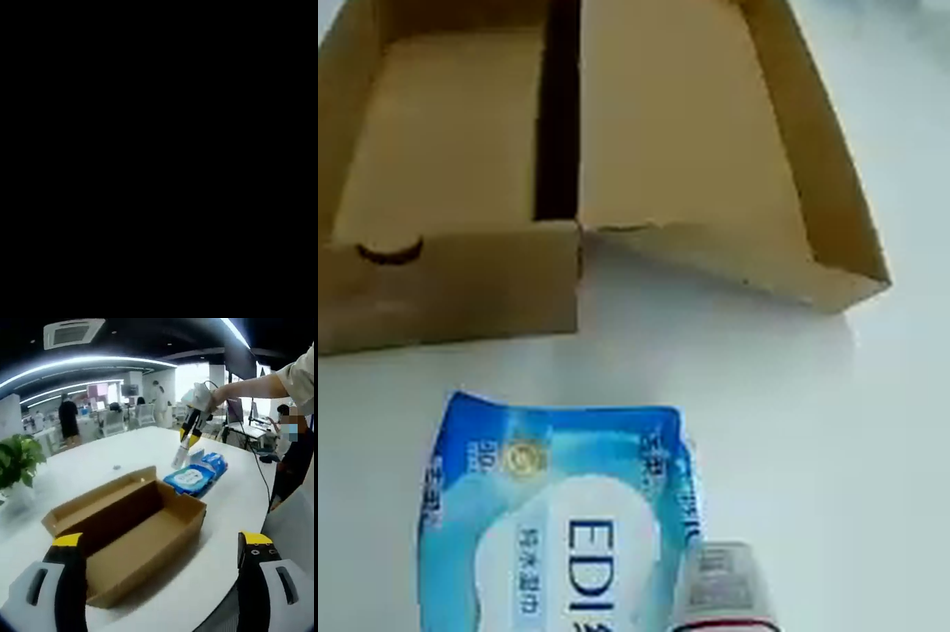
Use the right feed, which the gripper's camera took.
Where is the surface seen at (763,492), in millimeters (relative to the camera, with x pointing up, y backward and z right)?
(-84, -263, 61)

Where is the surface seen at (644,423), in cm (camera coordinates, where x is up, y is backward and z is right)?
(-4.4, -23.6, 0.4)

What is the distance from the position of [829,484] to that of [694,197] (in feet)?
0.511

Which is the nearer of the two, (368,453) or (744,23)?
(368,453)

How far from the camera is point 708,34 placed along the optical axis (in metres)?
0.374

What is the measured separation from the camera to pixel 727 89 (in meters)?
0.353

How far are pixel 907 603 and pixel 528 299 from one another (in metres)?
0.234

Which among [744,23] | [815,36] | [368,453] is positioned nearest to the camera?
[368,453]

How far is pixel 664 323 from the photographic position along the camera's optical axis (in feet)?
0.996

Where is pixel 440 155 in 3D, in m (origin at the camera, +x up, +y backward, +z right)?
(0.105, -0.351, -0.125)

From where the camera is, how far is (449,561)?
20.8 centimetres

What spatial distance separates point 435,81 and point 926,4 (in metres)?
0.498

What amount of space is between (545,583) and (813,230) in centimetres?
23.8

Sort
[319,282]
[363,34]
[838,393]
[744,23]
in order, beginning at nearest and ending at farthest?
[319,282] → [838,393] → [363,34] → [744,23]

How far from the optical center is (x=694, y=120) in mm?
308

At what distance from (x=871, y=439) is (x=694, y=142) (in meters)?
0.183

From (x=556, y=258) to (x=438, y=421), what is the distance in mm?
104

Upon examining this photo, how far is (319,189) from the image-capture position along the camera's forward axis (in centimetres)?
29.8

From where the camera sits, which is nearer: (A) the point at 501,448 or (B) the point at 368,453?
(A) the point at 501,448

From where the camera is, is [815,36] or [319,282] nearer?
[319,282]

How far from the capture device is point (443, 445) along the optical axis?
0.737 ft

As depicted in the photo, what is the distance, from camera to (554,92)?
0.381 meters

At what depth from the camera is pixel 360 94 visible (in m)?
0.351
